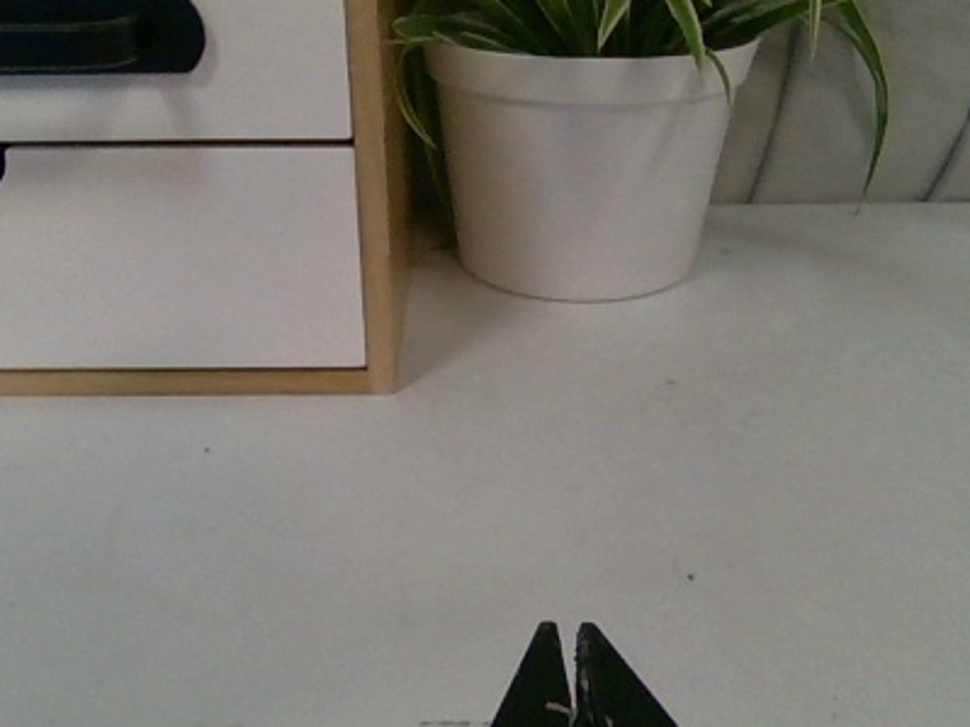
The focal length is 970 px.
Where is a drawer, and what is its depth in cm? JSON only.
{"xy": [130, 256], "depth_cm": 40.9}
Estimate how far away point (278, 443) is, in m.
0.415
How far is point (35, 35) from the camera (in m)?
0.332
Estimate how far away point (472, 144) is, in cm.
50.7
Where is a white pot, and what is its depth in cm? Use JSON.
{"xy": [577, 159], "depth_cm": 48.2}
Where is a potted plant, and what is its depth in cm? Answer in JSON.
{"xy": [540, 44], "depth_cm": 48.3}
